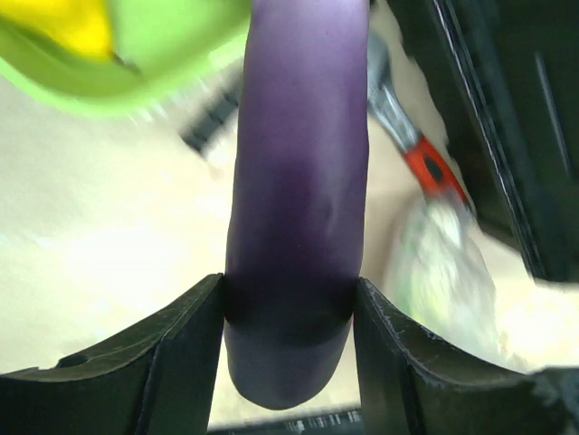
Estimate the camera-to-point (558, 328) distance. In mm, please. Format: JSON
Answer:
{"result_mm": 575}
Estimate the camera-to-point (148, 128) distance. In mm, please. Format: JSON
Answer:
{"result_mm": 330}
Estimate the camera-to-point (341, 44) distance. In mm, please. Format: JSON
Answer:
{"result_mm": 109}
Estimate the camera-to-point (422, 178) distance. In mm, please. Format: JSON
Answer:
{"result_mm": 410}
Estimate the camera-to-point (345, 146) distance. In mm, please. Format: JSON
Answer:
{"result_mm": 116}
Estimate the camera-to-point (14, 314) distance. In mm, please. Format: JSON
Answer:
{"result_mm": 347}
